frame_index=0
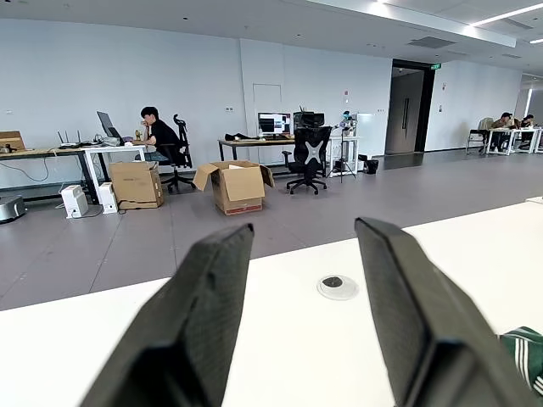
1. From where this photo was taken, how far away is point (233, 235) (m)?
about 0.082 metres
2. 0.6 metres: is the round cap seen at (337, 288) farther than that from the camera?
nope
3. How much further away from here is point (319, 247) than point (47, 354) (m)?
about 0.233 metres
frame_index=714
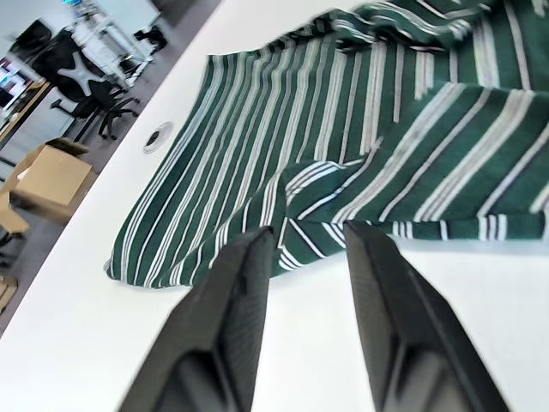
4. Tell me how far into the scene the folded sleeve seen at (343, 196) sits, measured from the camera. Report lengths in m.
about 0.175 metres
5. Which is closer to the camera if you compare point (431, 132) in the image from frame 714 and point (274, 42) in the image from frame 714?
point (431, 132) in the image from frame 714
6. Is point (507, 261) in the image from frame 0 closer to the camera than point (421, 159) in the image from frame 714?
nope
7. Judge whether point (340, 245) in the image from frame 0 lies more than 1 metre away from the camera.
nope
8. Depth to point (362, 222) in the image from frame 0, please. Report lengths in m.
about 0.088 metres
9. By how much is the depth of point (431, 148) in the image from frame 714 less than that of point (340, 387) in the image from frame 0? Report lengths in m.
0.092 metres
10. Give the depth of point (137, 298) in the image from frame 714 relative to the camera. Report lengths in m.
about 0.252 metres
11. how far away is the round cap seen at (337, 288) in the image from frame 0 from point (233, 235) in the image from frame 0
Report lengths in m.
about 0.350 metres
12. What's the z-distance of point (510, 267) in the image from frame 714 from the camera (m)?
about 0.124 metres
